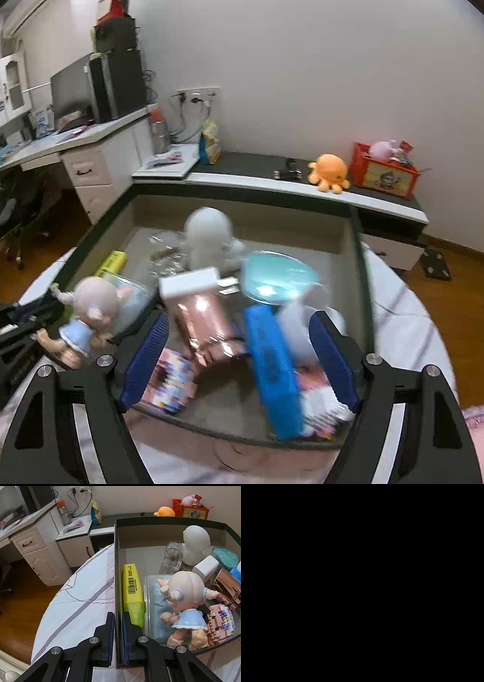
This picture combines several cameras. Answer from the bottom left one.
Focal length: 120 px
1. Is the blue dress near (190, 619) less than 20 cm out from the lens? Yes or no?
Yes.
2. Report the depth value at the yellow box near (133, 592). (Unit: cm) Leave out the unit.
15.9
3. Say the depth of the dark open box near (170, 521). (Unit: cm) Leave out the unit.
21.3
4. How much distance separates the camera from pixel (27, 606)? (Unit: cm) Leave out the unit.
104.9
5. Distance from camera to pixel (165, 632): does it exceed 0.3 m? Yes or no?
No.
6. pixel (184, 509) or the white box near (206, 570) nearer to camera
white box near (206, 570)
